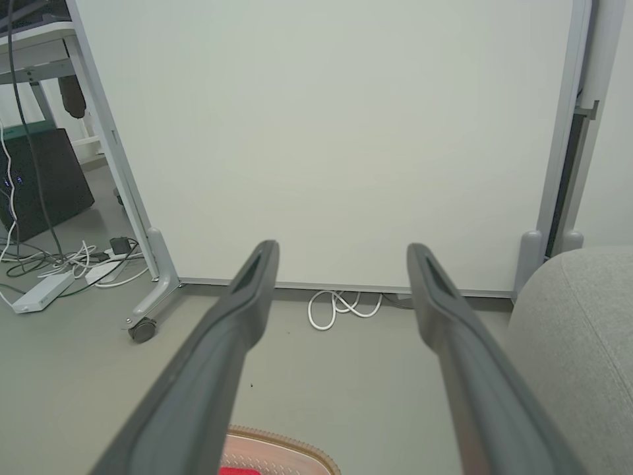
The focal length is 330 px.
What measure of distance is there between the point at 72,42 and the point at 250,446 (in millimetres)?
999

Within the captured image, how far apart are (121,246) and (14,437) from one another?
0.793m

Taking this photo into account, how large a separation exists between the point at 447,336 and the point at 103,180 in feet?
10.458

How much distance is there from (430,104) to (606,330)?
0.480 meters

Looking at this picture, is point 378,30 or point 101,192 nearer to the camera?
point 378,30

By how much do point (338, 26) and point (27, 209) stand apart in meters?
1.850

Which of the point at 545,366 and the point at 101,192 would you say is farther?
the point at 101,192

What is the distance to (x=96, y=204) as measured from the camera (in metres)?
2.178

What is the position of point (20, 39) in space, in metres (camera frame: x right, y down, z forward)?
(-0.779, -0.520, 0.861)

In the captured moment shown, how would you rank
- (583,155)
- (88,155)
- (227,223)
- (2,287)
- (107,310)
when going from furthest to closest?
1. (88,155)
2. (2,287)
3. (107,310)
4. (227,223)
5. (583,155)

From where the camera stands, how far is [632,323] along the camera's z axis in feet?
0.894

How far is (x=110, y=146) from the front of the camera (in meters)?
0.852

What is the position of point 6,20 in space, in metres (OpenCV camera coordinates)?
(-0.843, -0.591, 0.882)

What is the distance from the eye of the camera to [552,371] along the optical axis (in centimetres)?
31.9

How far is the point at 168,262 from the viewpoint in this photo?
98.9 centimetres

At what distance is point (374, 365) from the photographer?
2.345ft

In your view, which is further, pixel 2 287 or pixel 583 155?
pixel 2 287

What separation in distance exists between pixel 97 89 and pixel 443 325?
971mm

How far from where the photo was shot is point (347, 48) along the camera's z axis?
1.974ft

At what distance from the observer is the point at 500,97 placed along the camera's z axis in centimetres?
56.6

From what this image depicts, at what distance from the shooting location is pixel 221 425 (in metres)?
0.068

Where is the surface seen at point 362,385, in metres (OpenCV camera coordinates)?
(0.097, 0.311, 0.673)

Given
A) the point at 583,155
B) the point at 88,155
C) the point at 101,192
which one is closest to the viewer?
the point at 583,155
